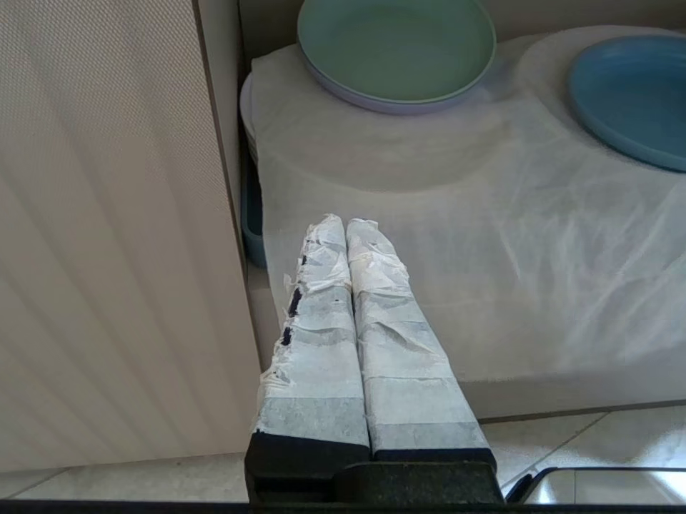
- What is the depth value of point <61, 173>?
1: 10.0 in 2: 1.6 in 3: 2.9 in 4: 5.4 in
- 1
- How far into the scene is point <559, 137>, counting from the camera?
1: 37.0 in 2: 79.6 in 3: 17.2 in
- 3
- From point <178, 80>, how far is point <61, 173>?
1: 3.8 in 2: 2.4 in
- 1
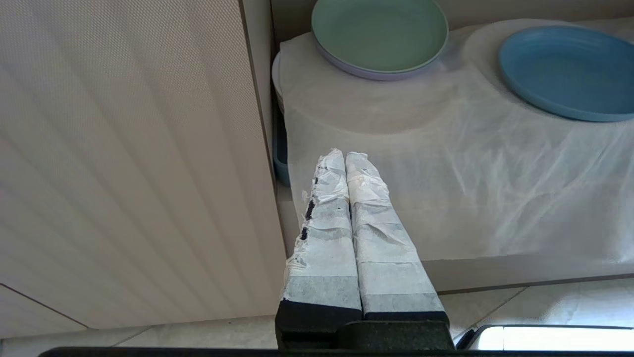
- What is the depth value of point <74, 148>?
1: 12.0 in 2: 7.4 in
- 1
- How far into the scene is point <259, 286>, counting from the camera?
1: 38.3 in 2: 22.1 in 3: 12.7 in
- 2
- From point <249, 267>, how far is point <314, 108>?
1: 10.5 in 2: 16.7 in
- 1
